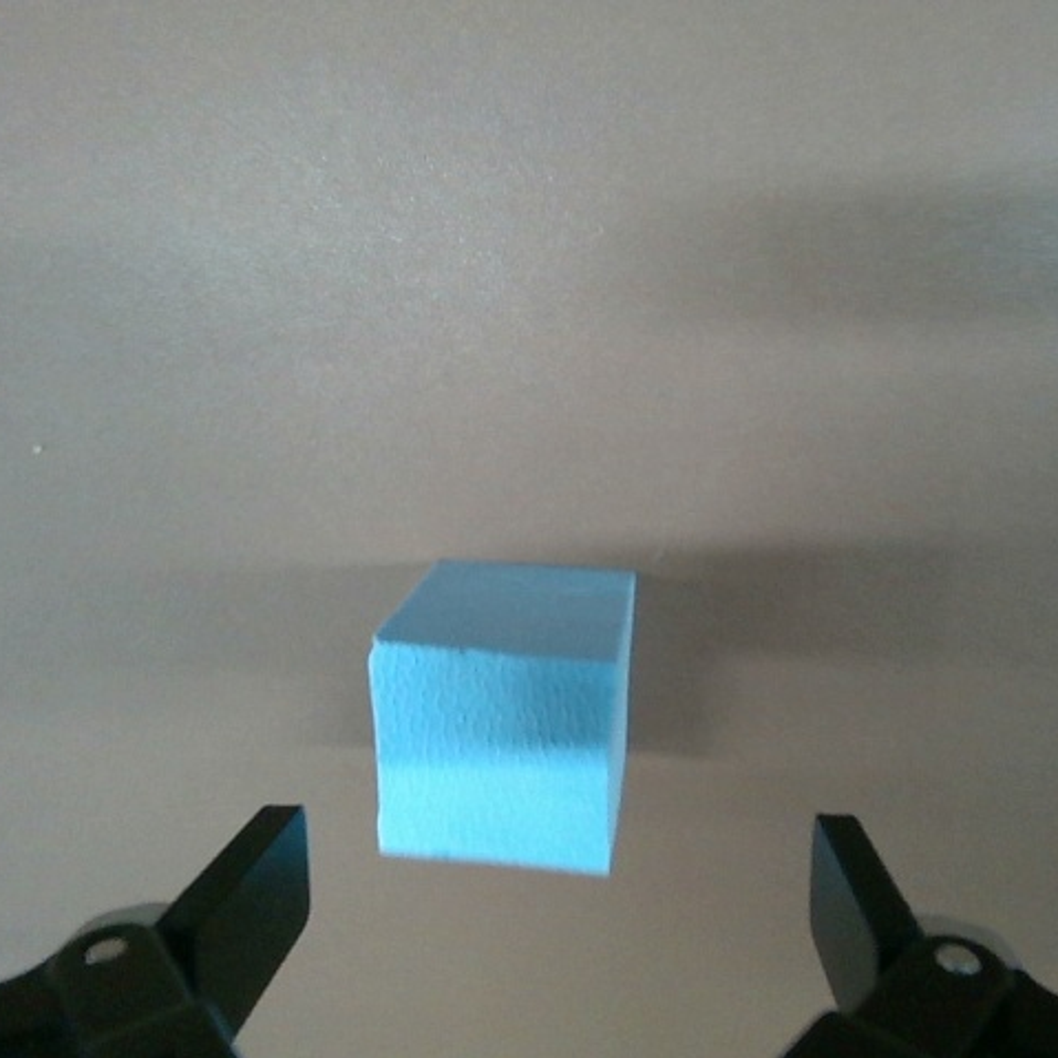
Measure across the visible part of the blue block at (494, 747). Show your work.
Actual size ~ 8.1 cm
Edges: (487, 862), (506, 564)
Apparent size = sqrt((506 - 487)**2 + (862 - 564)**2) = 299 px
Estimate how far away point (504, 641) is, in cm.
20.8
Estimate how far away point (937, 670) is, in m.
0.26
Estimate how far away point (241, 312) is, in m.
0.24
